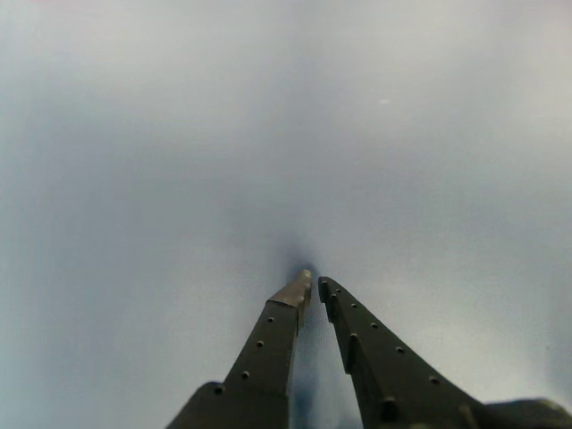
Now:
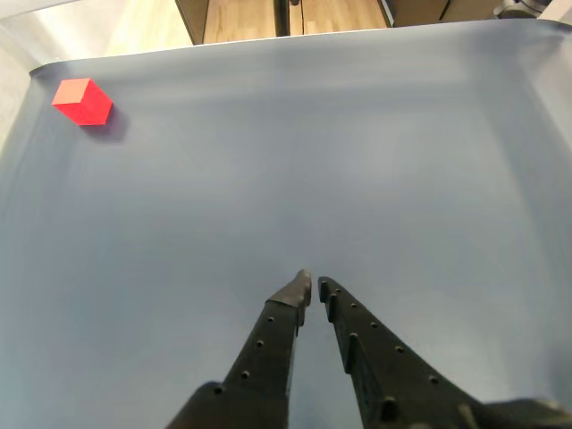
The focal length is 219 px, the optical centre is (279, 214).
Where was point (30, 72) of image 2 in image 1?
out of view
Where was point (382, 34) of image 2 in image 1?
out of view
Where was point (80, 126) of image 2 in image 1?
out of view
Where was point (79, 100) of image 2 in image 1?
out of view
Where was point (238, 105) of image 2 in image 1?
out of view
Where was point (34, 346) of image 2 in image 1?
out of view
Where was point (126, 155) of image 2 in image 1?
out of view
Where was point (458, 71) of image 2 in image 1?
out of view
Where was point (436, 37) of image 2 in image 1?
out of view
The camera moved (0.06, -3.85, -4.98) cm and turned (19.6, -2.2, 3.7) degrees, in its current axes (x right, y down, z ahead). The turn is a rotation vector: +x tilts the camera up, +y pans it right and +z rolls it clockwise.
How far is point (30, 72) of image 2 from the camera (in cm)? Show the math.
Same point in image 1: out of view, so can't triangulate
Depth ≈ 23.9 cm
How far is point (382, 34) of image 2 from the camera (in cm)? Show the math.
Same point in image 1: out of view, so can't triangulate
Depth ≈ 22.4 cm
